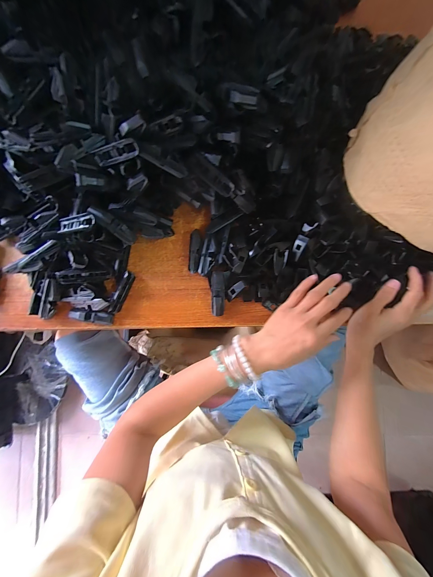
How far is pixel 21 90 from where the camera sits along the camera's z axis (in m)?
0.29

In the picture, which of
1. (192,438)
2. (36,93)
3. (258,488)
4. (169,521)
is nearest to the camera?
(169,521)

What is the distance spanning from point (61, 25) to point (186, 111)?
178 mm

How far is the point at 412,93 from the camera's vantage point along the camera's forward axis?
0.790 feet

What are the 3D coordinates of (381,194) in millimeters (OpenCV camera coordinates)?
(213, -121, 296)

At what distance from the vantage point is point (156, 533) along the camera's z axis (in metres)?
0.18

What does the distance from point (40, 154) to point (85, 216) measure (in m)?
0.11

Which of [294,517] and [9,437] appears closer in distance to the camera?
[294,517]

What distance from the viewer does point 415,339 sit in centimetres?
65.0

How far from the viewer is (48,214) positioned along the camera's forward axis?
1.177ft

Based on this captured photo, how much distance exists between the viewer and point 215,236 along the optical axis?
37.7cm

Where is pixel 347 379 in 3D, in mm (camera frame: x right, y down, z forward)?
(205, 142, 358)

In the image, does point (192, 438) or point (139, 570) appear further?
point (192, 438)

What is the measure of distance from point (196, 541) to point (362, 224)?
0.41m

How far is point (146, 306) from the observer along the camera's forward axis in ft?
1.29

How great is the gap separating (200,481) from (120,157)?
38.0 cm

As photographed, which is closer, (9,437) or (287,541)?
(287,541)

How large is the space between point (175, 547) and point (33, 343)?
103.7 cm

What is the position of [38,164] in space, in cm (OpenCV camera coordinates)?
(-25.2, -17.6, 32.5)

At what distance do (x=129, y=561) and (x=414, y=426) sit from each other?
4.182 feet

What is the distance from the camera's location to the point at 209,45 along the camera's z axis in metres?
0.27

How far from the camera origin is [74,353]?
0.45m

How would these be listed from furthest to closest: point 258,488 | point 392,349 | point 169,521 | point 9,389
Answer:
1. point 9,389
2. point 392,349
3. point 258,488
4. point 169,521
